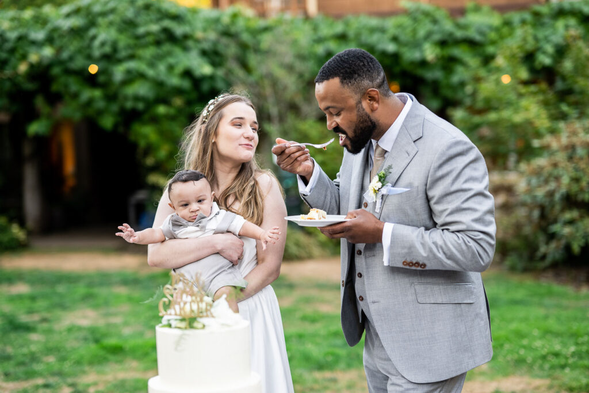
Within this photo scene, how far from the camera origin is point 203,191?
2.66m

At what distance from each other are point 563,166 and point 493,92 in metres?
2.20

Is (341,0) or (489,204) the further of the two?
(341,0)

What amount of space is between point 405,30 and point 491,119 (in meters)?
3.09

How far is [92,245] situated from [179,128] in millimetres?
3825

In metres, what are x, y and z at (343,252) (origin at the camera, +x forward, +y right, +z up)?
(2.90, 0.24, -0.27)

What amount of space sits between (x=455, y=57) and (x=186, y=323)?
10.8 m

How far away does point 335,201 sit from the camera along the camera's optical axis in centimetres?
305

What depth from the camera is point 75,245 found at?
43.4 ft

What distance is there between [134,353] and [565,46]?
30.9 ft

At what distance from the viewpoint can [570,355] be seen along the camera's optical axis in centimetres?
549

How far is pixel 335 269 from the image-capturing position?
10.0 meters

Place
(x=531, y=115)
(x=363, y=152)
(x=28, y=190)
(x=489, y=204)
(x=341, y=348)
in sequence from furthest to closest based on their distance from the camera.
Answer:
1. (x=28, y=190)
2. (x=531, y=115)
3. (x=341, y=348)
4. (x=363, y=152)
5. (x=489, y=204)

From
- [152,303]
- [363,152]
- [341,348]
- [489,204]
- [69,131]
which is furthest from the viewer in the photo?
[69,131]

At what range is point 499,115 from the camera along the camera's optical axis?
9.80 metres

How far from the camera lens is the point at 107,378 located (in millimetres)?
5309

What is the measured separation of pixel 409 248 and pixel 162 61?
9844 mm

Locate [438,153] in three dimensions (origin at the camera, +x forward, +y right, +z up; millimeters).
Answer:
(2432, 593, 178)

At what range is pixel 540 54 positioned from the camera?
36.5ft

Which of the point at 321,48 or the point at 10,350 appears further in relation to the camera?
the point at 321,48

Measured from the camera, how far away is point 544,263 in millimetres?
9188

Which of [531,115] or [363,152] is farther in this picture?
[531,115]

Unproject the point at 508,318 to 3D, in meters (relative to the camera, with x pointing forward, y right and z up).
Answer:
(6.73, 2.45, -1.40)
